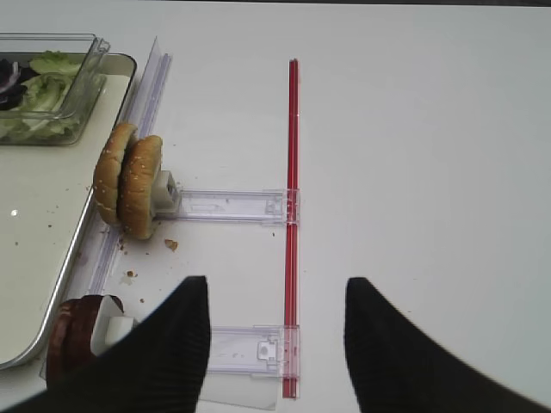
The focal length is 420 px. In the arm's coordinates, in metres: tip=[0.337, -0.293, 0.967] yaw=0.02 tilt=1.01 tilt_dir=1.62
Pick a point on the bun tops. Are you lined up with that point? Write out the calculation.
Bun tops: at (130, 181)
Where the gripper would land if it went straight down: below the image
Error right in the image ≈ -0.120 m
Error up in the image ≈ 0.159 m
Image right, in the arm's axes = (cos(yaw), sin(yaw)) = (cos(0.02), sin(0.02)) = (1.000, 0.020)
Image up, in the arm's axes = (-sin(yaw), cos(yaw)) = (-0.020, 1.000)
Move = error right × image right + error up × image up = -0.120 × (1.000, 0.020) + 0.159 × (-0.020, 1.000) = (-0.123, 0.157) m
Goal = tip + move = (0.337, -0.293) + (-0.123, 0.157) = (0.214, -0.136) m
Distance to move = √((-0.123)² + 0.157²) = 0.199 m
Lined up (within 0.02 m)? 0.199 ≥ 0.02, so no
